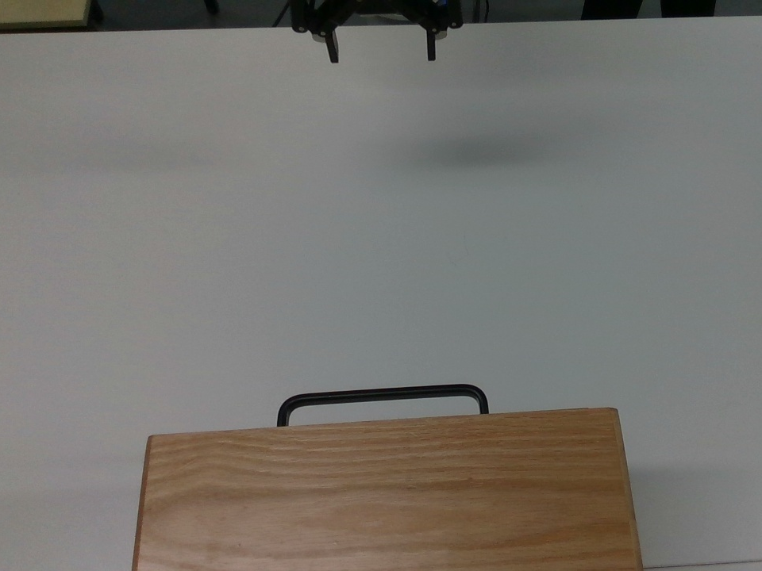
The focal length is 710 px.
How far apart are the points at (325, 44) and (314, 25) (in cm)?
2.6
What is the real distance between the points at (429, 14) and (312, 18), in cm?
10.5
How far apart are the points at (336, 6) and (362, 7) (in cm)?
2.6
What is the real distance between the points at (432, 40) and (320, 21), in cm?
10.3
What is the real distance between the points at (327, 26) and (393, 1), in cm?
7.2
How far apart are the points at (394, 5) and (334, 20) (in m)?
0.057
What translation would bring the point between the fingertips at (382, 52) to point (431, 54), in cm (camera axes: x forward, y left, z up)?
-1.1, -4.8, -0.5
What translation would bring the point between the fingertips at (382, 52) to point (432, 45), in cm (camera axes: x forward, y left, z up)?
-1.5, -5.0, 0.2
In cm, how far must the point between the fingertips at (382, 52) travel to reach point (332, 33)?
5.4
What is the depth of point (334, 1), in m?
0.627
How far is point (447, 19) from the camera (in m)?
0.634
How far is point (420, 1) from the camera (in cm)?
62.9
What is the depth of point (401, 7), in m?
0.612
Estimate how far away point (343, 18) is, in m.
0.621
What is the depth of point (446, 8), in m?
0.622
